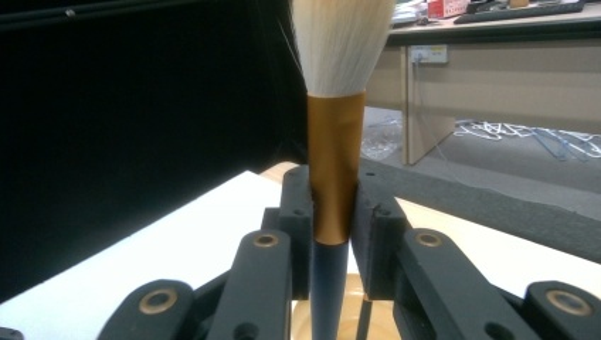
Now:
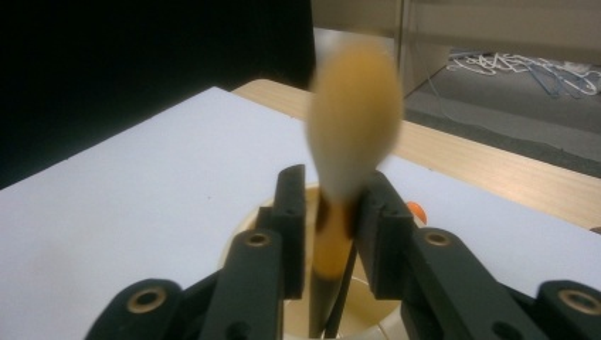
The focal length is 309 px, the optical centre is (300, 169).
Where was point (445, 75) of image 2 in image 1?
[453, 141]
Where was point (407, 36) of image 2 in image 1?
[413, 108]
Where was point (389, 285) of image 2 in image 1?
on the gripper
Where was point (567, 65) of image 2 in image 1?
[568, 131]
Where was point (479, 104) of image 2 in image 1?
[488, 168]
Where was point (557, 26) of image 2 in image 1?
[549, 100]
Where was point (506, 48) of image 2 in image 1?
[506, 119]
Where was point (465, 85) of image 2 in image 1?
[473, 150]
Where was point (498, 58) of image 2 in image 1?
[502, 124]
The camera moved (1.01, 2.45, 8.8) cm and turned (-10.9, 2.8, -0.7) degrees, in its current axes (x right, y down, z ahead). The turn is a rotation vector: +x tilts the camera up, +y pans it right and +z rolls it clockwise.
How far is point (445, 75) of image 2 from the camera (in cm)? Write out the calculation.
In image 1: (453, 141)
Lens distortion: small
Without the rotation = (453, 141) rotated by (10.9, -2.8, 0.7) degrees = (440, 83)
Parallax in y = 83 - 75 = 8 px, too small to triangulate
Estimated depth: about 189.1 cm
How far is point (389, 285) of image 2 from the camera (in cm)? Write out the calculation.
In image 1: it moves with the camera, so can't triangulate
Estimated depth: about 7.6 cm
